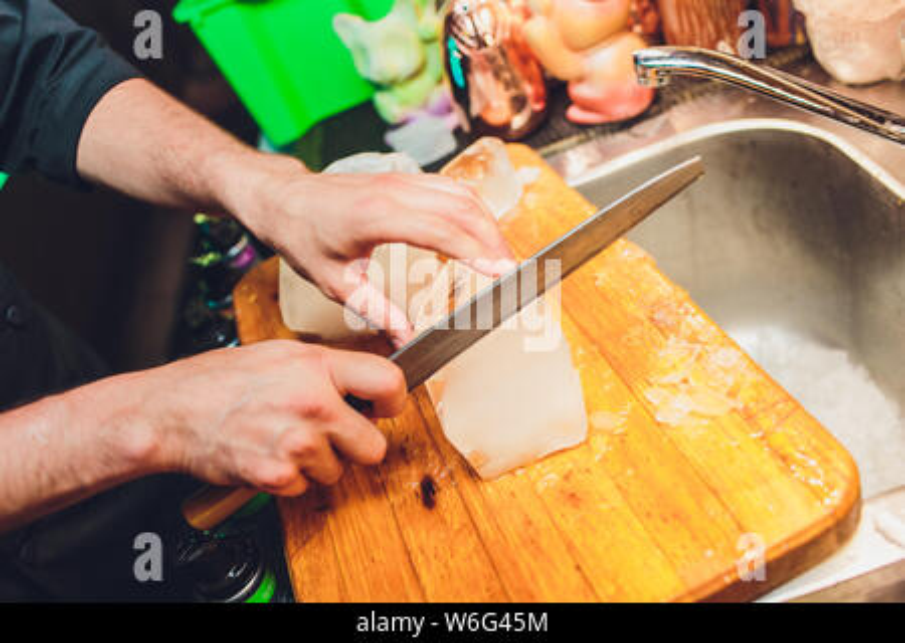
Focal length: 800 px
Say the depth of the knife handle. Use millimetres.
486 mm.

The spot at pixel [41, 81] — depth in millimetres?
Looks like 607 mm.

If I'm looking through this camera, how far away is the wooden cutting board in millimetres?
The depth is 492 mm.

